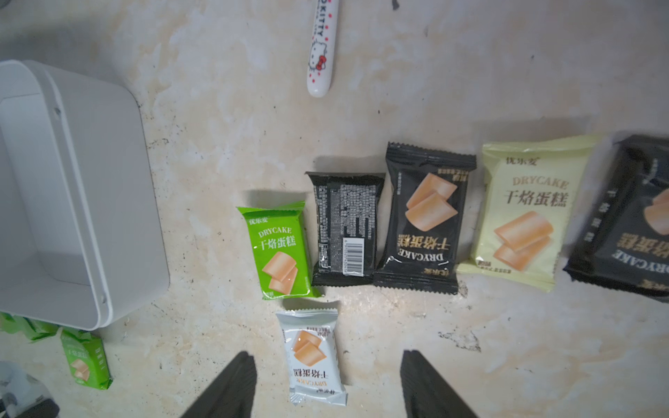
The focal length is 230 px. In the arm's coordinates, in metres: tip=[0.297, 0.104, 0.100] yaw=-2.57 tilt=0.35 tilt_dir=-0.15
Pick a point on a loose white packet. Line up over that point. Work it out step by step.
Loose white packet: pixel (313, 356)
Going straight down, the gripper lands at: (359, 270)
Error right in the image ≈ -0.037 m
Error up in the image ≈ -0.077 m
Image right, in the arm's axes = (cos(yaw), sin(yaw)) = (cos(-2.57), sin(-2.57)) = (-0.841, -0.541)
Image up, in the arm's axes = (-sin(yaw), cos(yaw)) = (0.541, -0.841)
Move = error right × image right + error up × image up = -0.037 × (-0.841, -0.541) + (-0.077) × (0.541, -0.841) = (-0.011, 0.085) m
Target = tip + move = (0.297, 0.104) + (-0.011, 0.085) = (0.286, 0.189) m
Length of the move = √((-0.011)² + 0.085²) = 0.086 m
Lined up already (within 0.02 m)? 0.086 ≥ 0.02, so no
